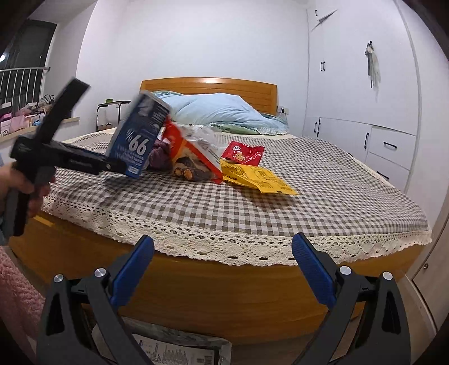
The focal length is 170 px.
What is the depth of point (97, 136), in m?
0.79
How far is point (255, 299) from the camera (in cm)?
17.4
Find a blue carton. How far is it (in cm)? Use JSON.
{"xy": [137, 140], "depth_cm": 24.3}
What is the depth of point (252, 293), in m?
0.17
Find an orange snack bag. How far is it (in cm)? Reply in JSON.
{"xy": [193, 157], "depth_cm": 28.1}
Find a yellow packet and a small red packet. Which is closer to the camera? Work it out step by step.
Yellow packet: at (258, 176), depth ≈ 27.6 cm
Small red packet: at (242, 152), depth ≈ 38.3 cm
Comparison: 27.6 < 38.3
Closer: yellow packet
